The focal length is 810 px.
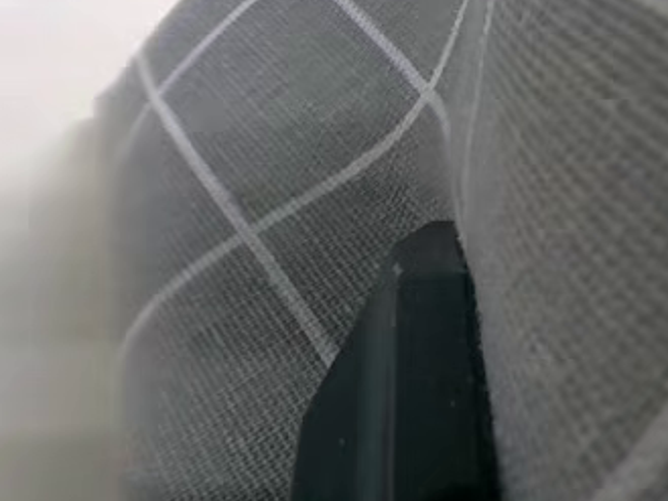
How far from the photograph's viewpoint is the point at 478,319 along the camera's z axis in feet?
0.224

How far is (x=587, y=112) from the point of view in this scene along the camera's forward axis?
0.059 meters

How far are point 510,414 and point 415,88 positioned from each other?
5.8cm

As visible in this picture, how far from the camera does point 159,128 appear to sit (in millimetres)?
142

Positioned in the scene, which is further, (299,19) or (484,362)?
(299,19)

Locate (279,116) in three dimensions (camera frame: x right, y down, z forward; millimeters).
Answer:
(-8, -20, 121)

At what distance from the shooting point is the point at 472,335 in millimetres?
67

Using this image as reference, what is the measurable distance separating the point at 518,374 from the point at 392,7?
0.071 m

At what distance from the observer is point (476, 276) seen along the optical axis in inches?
2.78

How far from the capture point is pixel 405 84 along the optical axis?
10.9 cm

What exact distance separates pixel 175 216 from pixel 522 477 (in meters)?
0.082

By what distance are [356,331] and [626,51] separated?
0.109 feet

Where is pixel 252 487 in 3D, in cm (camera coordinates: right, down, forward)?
(-0.8, 2.5, 8.8)

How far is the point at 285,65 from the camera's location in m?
0.126

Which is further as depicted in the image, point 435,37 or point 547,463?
point 435,37

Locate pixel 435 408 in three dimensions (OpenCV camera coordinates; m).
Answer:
(0.008, 0.012, 0.062)

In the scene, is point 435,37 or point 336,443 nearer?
point 336,443

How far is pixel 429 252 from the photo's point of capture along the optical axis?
7.9 cm

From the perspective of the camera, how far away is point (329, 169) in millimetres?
111
